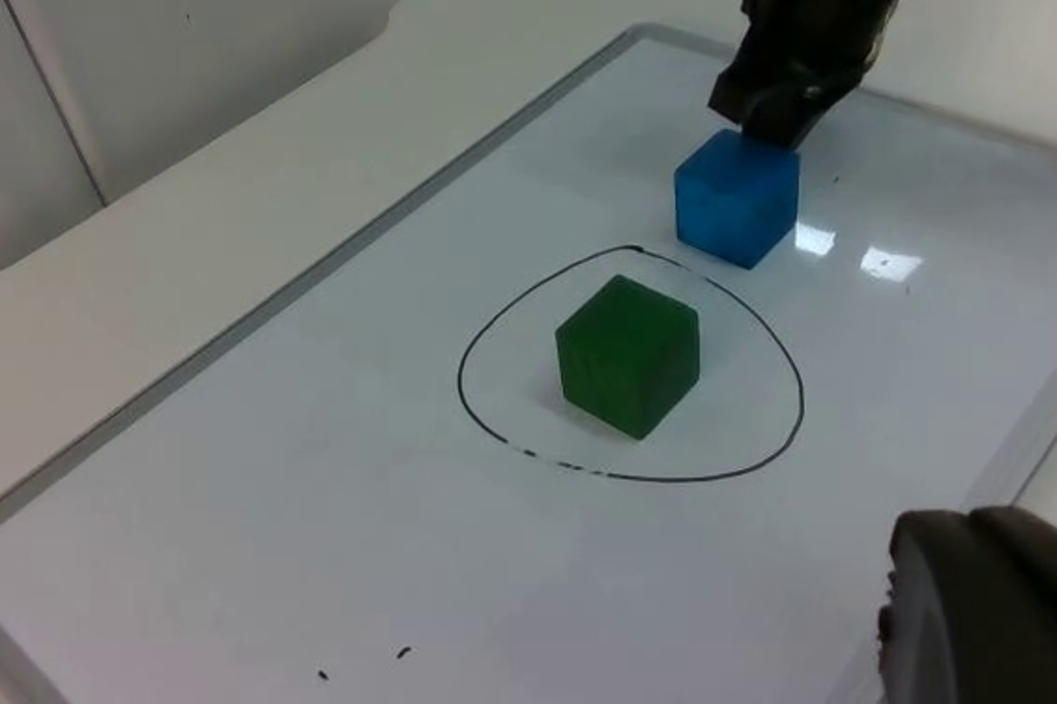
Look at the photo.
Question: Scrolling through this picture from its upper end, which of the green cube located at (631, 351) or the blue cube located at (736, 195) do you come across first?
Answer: The blue cube.

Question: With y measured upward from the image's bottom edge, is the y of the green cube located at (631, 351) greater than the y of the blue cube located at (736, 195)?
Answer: No.

